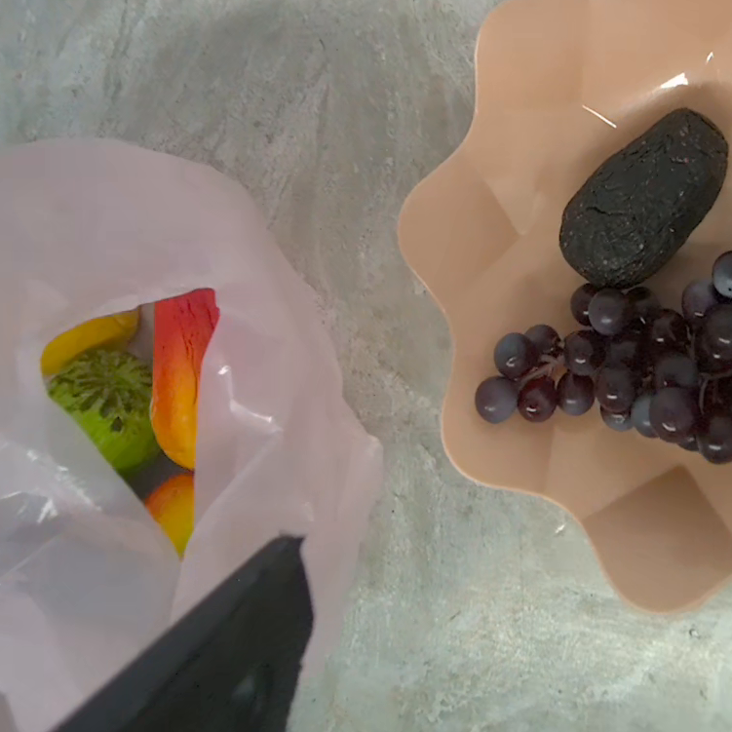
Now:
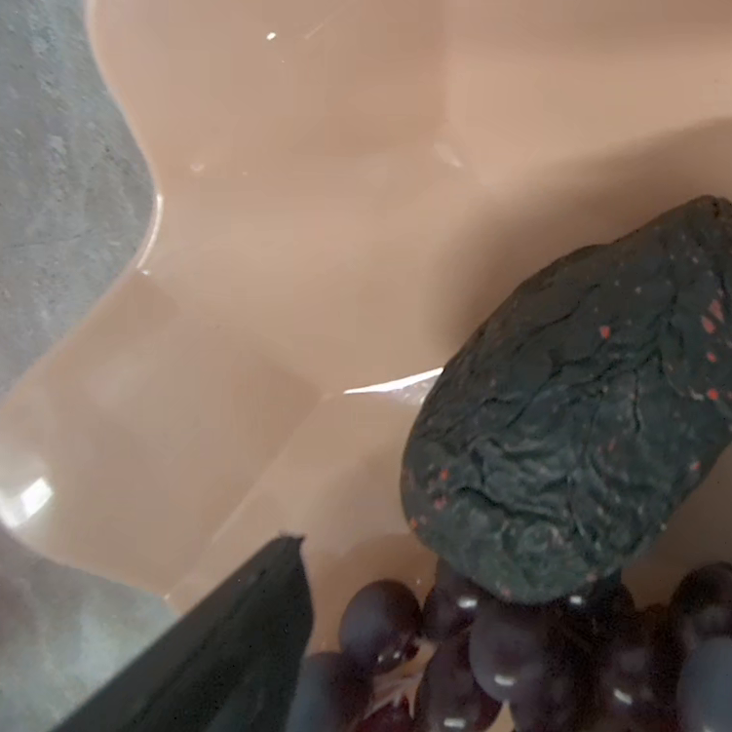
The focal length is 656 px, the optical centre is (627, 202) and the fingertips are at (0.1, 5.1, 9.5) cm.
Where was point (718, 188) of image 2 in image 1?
[692, 107]
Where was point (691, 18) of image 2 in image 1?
[681, 44]
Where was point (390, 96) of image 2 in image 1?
[560, 83]
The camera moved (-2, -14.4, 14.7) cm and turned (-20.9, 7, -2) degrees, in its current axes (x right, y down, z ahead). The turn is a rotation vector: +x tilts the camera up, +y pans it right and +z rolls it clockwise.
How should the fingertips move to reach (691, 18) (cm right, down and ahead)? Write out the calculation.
In image 1: (681, 44)
Lens distortion: small, but non-square pixels can throw off triangulation
Depth by eye: about 11.2 cm
Right of the camera: about 1.1 cm
Down from the camera: about -2.9 cm
Offset = (right, down, depth) - fingertips = (1.1, -2.9, 11.2) - (0.1, 5.1, 9.5) = (1.0, -8.0, 1.7) cm
Between the fingers? no
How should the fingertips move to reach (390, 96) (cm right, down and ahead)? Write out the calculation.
In image 1: (560, 83)
Lens distortion: small
Without the rotation = (560, 83) rotated by (20.9, -7, 2) degrees = (470, -206)
Shift in y = -206 - 96 = -302 px
Pixels from centre = -206 - 202 = -408 px
Depth = (focal length * move down - pixels from centre * move ahead) / shift = (656 * (-14.4) - (-408) * 14.7) / (-302) = (-9446.4 - (-5997.6)) / (-302) = -3448.8 / (-302) = 11.4 cm
Right of the camera = (x - centre x) * depth / focal length = (390 - 627) * 11.4 / 656 = -4.1 cm
Down from the camera = (y - centre y) * depth / focal length = (96 - 202) * 11.4 / 656 = -1.8 cm
Offset = (right, down, depth) - fingertips = (-4.1, -1.8, 11.4) - (0.1, 5.1, 9.5) = (-4.2, -6.9, 1.9) cm
Between the fingers? no
